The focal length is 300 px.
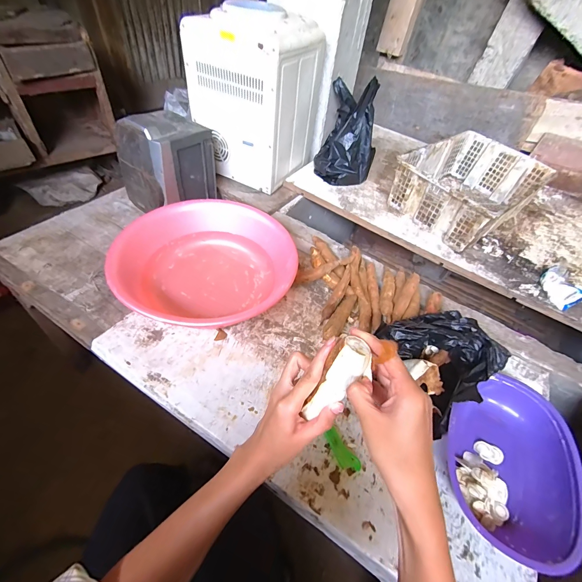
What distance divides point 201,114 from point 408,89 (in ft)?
3.100

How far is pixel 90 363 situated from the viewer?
1.236 m

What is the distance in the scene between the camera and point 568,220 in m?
1.106

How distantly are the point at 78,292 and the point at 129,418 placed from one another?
0.707 metres

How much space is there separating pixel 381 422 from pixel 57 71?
2029 millimetres

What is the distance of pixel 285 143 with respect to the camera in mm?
973

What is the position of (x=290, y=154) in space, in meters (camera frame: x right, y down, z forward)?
(-0.001, -0.470, 1.041)

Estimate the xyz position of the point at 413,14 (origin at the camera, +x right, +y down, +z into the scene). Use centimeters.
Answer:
(48.7, -109.8, 119.9)

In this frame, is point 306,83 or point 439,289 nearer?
point 306,83

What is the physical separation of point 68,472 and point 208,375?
88.0 centimetres

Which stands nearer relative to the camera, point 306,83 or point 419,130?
point 306,83

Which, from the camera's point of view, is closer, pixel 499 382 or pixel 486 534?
pixel 486 534

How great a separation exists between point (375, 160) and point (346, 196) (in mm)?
339

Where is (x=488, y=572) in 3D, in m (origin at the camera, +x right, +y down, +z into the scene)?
(0.305, 0.435, 0.467)

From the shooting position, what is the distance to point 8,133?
155.9 cm

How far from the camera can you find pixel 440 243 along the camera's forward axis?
948 mm

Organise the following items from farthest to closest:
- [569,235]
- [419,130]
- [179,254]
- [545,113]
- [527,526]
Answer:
[419,130], [545,113], [569,235], [179,254], [527,526]

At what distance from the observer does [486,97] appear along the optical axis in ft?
3.986

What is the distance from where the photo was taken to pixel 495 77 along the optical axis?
7.001 ft

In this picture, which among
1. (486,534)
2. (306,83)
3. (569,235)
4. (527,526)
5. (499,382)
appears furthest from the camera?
(569,235)

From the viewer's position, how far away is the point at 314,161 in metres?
1.089

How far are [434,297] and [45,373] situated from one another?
141.5 cm

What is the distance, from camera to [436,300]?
777 mm
